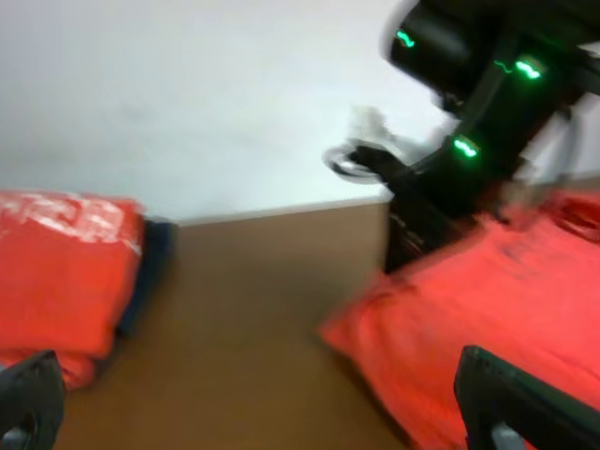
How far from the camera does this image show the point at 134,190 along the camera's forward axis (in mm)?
577

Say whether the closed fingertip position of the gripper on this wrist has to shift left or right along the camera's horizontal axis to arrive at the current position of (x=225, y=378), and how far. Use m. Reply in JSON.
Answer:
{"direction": "left", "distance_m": 0.054}

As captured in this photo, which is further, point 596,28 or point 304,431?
point 304,431

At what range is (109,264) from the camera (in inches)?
14.56

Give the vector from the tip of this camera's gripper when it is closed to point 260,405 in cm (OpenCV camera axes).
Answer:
(-2.2, 10.9, 22.3)

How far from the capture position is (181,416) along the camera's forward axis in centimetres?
30.6

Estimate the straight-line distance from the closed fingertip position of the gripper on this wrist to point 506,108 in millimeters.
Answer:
246

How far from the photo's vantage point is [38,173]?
1.738ft

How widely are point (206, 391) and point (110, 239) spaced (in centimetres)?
17.8

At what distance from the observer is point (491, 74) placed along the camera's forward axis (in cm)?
27.1

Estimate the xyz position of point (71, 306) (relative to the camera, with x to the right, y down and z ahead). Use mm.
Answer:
(-191, 69, 322)

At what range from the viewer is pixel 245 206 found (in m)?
0.636

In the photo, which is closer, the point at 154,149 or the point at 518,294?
the point at 518,294

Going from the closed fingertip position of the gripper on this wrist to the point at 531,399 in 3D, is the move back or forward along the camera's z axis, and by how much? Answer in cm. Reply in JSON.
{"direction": "back", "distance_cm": 2.1}

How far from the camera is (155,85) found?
1.738 feet

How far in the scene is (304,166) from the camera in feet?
2.091

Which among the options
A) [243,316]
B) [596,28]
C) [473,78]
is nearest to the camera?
[596,28]

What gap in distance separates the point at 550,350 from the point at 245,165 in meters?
0.432

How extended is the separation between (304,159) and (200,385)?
15.40 inches

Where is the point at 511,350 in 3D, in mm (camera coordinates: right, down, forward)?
(187, 112, 378)

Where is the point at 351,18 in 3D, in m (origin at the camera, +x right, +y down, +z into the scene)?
(0.070, -0.287, 0.570)

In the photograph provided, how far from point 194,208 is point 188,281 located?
16.9cm

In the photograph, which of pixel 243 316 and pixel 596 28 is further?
pixel 243 316

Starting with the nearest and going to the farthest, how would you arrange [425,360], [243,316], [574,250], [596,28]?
[596,28]
[425,360]
[243,316]
[574,250]

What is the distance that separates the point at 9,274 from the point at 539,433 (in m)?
0.377

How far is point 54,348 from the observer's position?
0.297 m

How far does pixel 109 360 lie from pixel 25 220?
155 millimetres
